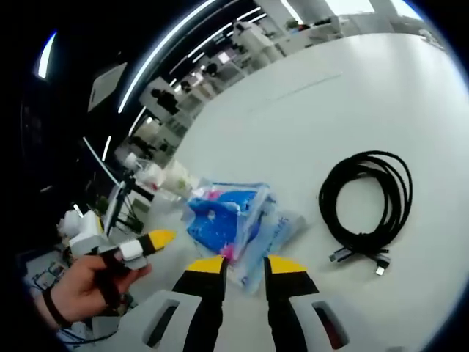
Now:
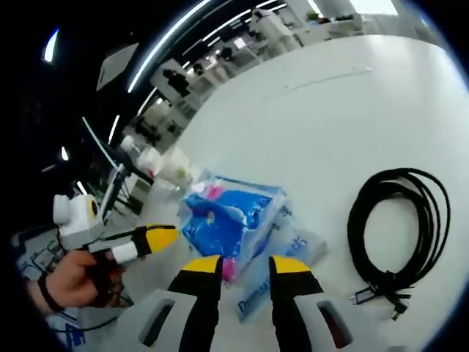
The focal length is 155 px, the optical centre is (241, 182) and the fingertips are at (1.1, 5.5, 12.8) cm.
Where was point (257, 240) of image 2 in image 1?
[249, 224]
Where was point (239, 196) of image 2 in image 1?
[234, 194]
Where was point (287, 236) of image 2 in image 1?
[274, 219]
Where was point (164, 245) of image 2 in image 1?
[168, 240]
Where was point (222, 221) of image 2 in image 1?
[221, 215]
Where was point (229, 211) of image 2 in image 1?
[226, 205]
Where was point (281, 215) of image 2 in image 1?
[267, 203]
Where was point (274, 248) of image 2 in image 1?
[264, 230]
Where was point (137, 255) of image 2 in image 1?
[142, 252]
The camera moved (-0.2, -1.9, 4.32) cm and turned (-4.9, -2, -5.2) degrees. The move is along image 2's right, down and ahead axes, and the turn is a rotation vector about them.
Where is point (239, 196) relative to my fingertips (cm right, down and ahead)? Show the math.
Same point in image 1: (234, 194)
Lens distortion: small
Without the rotation = (234, 194) rotated by (4.9, 2, 5.2) degrees = (239, 180)
Parallax in y = 180 − 196 = -16 px
Pixels from centre = 180 − 182 = -2 px
Depth = (focal length × move down − pixels from centre × move ahead) ÷ parallax = (155 × (-1.9) − (-2) × 4.32) ÷ (-16) = (-294.5 − (-8.64)) ÷ (-16) = -285.86 ÷ (-16) = 17.9 cm
Right of the camera = (x − centre x) × depth ÷ focal length = (239 − 241) × 17.9 ÷ 155 = -0.2 cm
Down from the camera = (y − centre y) × depth ÷ focal length = (196 − 182) × 17.9 ÷ 155 = 1.6 cm
Offset = (right, down, depth) − fingertips = (-0.2, 1.6, 17.9) − (1.1, 5.5, 12.8) = (-1.3, -3.9, 5.1) cm
Between the fingers? no
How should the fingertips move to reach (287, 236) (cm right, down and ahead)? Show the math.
Same point in image 1: (274, 219)
Lens distortion: too large to triangulate
Estimated depth ≈ 13.4 cm
Right of the camera ≈ 4.3 cm
Down from the camera ≈ 5.0 cm
Offset = (right, down, depth) − fingertips = (4.3, 5.0, 13.4) − (1.1, 5.5, 12.8) = (3.2, -0.5, 0.6) cm
Between the fingers? maybe
